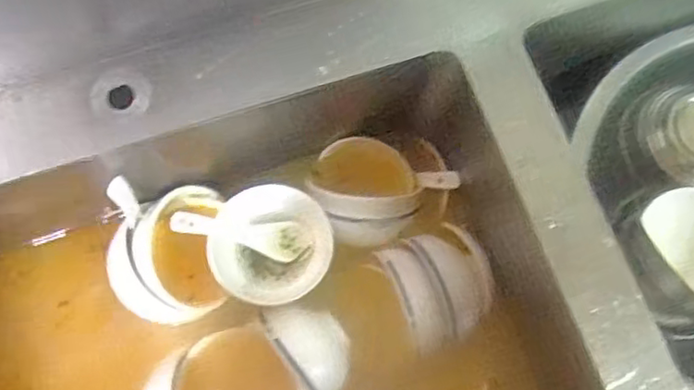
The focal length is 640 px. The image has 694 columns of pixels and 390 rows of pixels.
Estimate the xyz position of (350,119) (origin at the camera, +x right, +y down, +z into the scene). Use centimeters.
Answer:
(0.4, -7.1, 60.5)

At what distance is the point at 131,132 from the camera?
0.473 metres

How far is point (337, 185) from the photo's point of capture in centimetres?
62.3

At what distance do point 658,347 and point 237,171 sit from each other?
38.4cm

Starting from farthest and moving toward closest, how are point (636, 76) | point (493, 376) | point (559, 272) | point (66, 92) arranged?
point (636, 76) → point (493, 376) → point (66, 92) → point (559, 272)

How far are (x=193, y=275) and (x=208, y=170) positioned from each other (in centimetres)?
10.0

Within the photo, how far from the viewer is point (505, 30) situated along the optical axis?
0.503m

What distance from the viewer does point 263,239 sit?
0.607 meters

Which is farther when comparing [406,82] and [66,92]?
[406,82]

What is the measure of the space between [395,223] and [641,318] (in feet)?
0.776

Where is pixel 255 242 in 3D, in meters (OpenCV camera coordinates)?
(-0.087, 0.045, 0.605)

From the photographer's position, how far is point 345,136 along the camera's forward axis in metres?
0.612

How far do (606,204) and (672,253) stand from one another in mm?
72

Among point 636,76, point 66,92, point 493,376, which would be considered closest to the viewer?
point 66,92

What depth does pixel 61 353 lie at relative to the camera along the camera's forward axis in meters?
0.578

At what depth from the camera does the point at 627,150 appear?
0.612 metres

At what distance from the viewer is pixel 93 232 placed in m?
0.599

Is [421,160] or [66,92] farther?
[421,160]

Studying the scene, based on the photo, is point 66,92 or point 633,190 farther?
point 633,190

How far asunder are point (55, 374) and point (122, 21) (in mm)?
320

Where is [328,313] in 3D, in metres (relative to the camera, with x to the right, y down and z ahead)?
(-0.017, 0.108, 0.580)

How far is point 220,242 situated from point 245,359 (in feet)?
0.342

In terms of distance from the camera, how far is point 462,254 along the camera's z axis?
0.580 m
